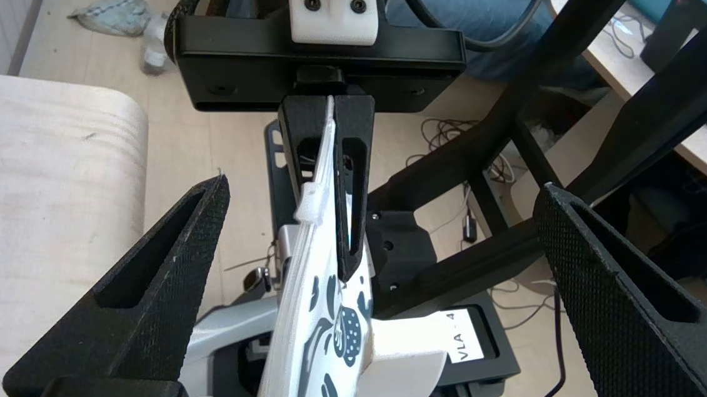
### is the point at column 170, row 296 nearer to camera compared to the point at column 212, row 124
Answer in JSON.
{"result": true}

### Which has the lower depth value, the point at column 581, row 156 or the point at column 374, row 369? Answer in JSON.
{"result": "point at column 374, row 369"}

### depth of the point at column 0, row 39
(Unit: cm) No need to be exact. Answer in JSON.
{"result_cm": 114}

